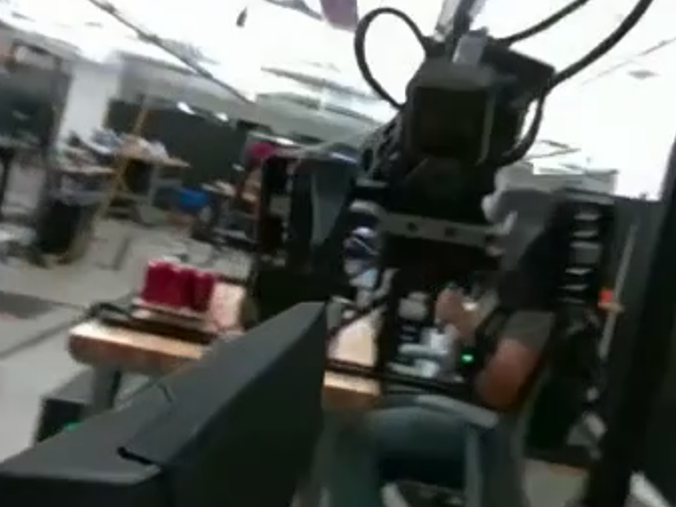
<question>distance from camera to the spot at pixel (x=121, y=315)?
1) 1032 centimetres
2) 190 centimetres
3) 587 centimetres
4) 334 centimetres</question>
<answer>2</answer>
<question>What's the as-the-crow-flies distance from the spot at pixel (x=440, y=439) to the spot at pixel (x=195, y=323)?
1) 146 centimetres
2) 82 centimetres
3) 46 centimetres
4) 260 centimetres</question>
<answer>2</answer>
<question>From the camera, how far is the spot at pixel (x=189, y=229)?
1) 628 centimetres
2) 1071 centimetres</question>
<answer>1</answer>
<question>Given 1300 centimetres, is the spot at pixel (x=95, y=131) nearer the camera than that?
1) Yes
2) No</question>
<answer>1</answer>
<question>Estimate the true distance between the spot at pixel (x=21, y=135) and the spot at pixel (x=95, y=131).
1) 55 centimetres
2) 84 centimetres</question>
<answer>1</answer>
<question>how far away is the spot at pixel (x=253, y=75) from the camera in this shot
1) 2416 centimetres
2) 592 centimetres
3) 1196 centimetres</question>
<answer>2</answer>
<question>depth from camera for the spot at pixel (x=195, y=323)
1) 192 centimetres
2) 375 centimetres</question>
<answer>1</answer>
